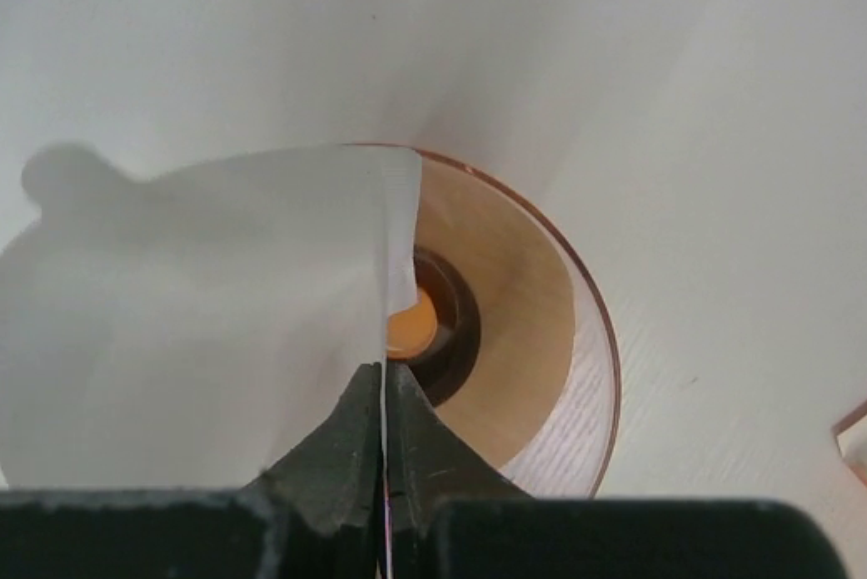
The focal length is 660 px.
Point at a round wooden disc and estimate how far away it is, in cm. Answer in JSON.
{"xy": [506, 256], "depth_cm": 21.3}
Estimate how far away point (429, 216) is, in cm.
21.7
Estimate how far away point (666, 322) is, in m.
0.348
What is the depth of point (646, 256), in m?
0.344
